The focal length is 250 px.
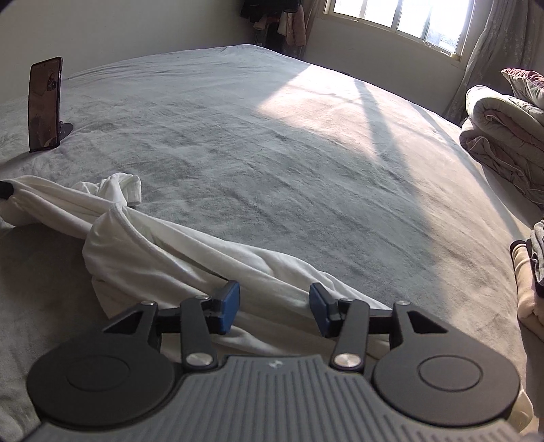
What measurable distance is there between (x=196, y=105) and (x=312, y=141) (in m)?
0.25

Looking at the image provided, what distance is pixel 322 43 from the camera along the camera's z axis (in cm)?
190.8

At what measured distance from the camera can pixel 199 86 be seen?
1.792ft

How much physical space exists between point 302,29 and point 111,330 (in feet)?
8.44

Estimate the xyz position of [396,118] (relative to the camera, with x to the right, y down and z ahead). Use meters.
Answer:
(0.379, -0.336, 0.666)

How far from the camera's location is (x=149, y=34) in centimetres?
124.2

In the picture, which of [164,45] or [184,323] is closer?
[184,323]

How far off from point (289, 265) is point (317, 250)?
0.265 feet

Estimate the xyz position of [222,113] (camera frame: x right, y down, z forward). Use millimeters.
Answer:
(-94, -211, 427)

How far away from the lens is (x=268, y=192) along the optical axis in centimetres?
27.8

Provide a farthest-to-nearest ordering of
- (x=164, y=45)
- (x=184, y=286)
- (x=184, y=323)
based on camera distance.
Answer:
(x=164, y=45)
(x=184, y=286)
(x=184, y=323)

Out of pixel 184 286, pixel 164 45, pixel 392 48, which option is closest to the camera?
pixel 184 286

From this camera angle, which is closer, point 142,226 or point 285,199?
point 142,226

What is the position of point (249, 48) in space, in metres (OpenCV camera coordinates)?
(-0.153, -1.108, 1.280)

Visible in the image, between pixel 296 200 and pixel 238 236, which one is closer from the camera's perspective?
pixel 238 236

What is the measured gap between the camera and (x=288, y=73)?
851 mm

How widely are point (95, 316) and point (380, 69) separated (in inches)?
96.66

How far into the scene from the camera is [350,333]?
70 mm

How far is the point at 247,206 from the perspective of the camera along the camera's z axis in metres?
0.26

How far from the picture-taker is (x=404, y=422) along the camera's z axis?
0.03 meters

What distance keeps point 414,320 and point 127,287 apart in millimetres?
144

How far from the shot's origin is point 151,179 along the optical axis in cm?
26.0

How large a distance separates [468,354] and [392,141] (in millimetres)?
535
